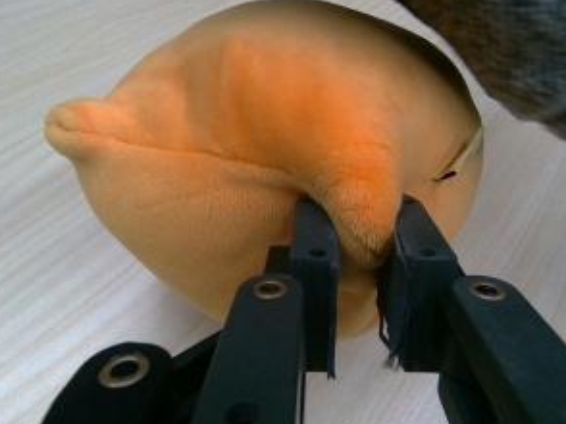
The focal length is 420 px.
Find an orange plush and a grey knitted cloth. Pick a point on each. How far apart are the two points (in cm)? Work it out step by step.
Orange plush: at (297, 101), depth ≈ 9.5 cm
Grey knitted cloth: at (555, 74), depth ≈ 11.5 cm
Gap in the image plane ≈ 7.1 cm
Depth gap = 11.5 - 9.5 = 2.0 cm
Total distance = √(gap in the image plane² + depth gap²) = √(7.1² + 2.0²) = 7.4 cm
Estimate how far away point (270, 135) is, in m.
0.10
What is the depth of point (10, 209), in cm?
19.9
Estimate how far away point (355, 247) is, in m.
0.09
